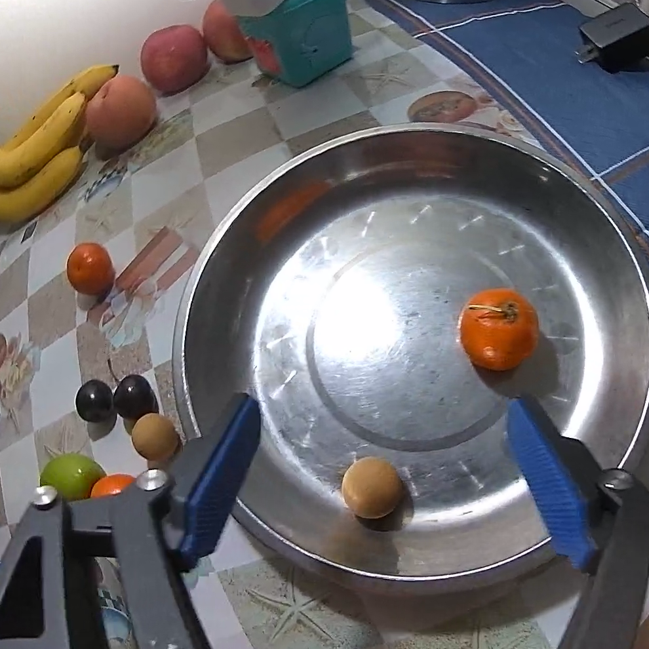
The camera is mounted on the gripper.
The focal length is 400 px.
Input: Is the right half of the image free of the part of the pan near [226, 296]?
Output: yes
Input: From the camera's view, which side of the small tan ball-shaped fruit near [372, 488] should I push, right or left, to slide it toward the tangerine near [499, 329]?
Output: left
Input: If someone said the small tan ball-shaped fruit near [372, 488] is to the right of the tangerine near [499, 329] in this photo, would they be right?
Output: no
Input: If the screen darkens row by row starting at the top, which of the tangerine near [499, 329] or the small tan ball-shaped fruit near [372, 488] goes dark first?
Output: the tangerine
